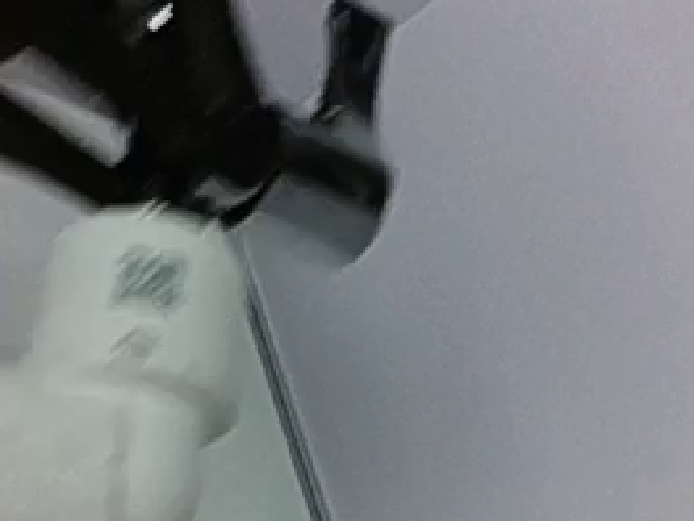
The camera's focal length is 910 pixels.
quick check: pixel column 224, row 314 or pixel column 453, row 493 closer to cam?

Pixel column 224, row 314.

Assess if pixel column 116, row 380 is at a larger distance from the camera than pixel column 419, row 427. Answer yes or no.

No.

Give the 3D distance separating pixel column 224, row 314 and pixel column 663, row 51. Measure in cm.

67.0 cm.

Find the distance between pixel column 456, row 519 and pixel column 453, row 493. Measure in cm.

2.2 cm.

what is distance of pixel column 424, row 259 to the camera
Measure in cm.

81.4 cm.

How far does pixel column 663, row 51 lie from the point of view of this shot? Measure in cm.

72.4 cm.

Pixel column 456, row 519 is how far from the camera? Measure in cm.

72.5 cm.

